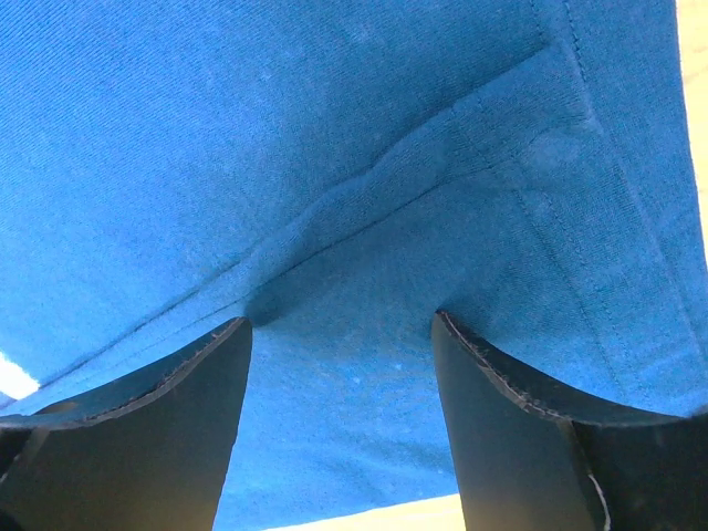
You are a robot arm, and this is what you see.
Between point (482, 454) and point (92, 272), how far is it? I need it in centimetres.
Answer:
14.3cm
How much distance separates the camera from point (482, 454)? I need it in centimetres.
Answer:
9.1cm
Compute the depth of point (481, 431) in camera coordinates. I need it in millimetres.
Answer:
92mm
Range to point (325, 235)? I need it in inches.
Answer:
5.4in
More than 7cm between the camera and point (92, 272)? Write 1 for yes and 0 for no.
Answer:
1
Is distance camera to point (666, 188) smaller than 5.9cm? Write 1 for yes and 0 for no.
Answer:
0
